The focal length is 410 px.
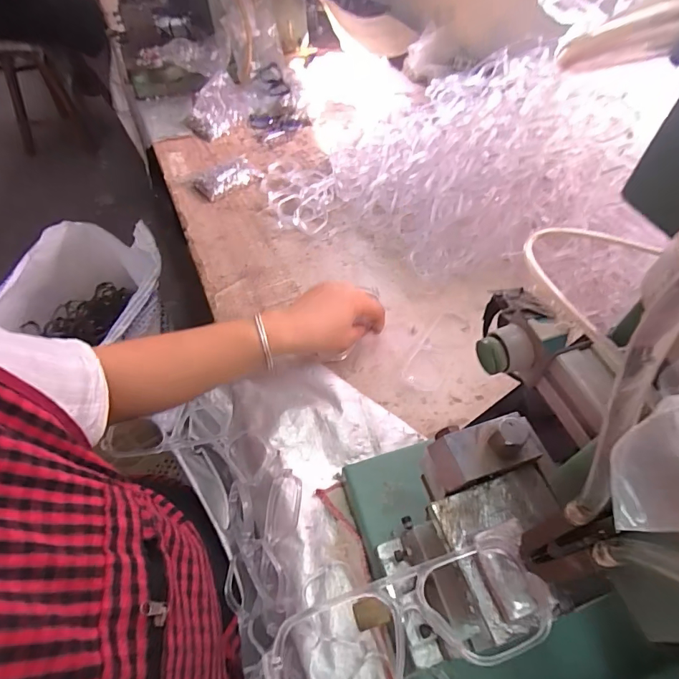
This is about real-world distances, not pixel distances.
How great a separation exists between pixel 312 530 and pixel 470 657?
234 mm

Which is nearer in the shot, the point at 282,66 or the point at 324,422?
the point at 324,422

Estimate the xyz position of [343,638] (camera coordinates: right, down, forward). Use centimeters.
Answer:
(0.3, 25.9, 35.7)

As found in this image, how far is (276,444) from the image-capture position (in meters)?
0.456

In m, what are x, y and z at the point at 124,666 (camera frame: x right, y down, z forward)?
(-0.117, 0.178, 0.225)

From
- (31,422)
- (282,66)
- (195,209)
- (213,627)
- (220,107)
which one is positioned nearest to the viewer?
(31,422)

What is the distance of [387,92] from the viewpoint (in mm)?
958

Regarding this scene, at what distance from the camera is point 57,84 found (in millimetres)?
2057

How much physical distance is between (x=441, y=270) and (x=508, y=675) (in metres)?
0.446

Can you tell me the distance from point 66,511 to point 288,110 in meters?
0.865

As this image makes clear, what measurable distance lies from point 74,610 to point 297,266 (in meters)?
0.516

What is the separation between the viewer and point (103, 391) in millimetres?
365

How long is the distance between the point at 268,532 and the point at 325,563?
63mm

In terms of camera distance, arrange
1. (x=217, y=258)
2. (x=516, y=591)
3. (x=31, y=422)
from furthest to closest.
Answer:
(x=217, y=258) → (x=31, y=422) → (x=516, y=591)

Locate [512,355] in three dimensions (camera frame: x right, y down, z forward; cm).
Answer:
(8.6, 0.8, 20.4)

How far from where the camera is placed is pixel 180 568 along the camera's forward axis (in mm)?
313

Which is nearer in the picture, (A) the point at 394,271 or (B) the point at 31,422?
(B) the point at 31,422

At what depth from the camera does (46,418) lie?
0.851 feet

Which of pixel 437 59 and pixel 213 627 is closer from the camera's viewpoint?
pixel 213 627

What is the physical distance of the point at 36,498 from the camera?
230 millimetres

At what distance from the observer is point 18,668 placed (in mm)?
177

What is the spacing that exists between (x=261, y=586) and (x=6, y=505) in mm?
264

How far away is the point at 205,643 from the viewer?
1.016 ft
